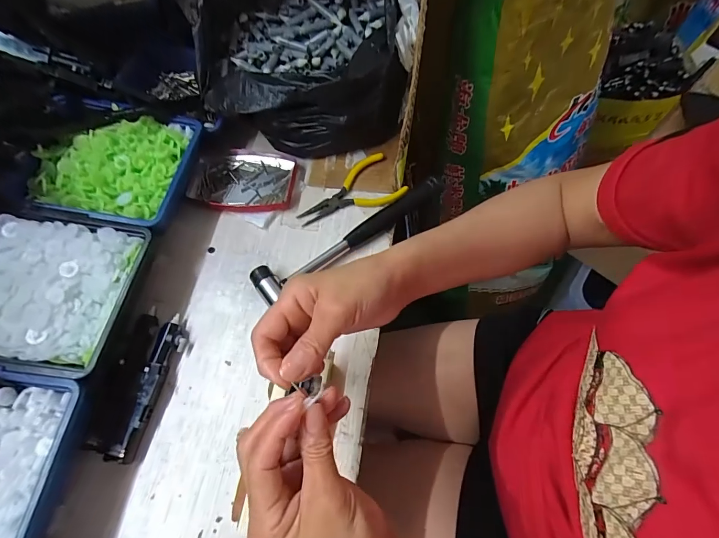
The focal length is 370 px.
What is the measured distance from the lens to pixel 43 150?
1.258ft

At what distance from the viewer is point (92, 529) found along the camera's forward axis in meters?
0.31

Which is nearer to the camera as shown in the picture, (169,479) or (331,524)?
(331,524)

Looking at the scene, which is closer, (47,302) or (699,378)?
(699,378)

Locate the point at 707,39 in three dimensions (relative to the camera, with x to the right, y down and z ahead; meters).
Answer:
(0.881, -0.582, 0.930)

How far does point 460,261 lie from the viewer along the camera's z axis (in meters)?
0.29

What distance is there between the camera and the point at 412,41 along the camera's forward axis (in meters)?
0.42

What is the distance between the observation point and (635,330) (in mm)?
233

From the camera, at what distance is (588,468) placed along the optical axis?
0.775ft

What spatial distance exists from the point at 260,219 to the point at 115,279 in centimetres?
15.3

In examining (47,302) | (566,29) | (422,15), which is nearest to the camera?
(47,302)

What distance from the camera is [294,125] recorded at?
42.0 centimetres

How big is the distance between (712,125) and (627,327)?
0.13 m

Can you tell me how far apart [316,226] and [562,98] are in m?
0.43

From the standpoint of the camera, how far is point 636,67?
2.798 ft

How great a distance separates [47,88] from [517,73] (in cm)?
53.7

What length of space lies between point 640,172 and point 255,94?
1.145 feet

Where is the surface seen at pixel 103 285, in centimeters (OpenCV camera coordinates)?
(-23.1, 1.5, 33.1)

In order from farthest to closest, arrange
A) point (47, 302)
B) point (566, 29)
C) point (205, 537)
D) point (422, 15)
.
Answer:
point (566, 29) > point (422, 15) > point (47, 302) > point (205, 537)

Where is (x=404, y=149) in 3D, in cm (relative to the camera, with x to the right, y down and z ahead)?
(5.2, -13.7, 42.1)

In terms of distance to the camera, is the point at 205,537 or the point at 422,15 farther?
the point at 422,15

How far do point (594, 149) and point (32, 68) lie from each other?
3.700 feet

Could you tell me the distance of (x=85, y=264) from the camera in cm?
33.8
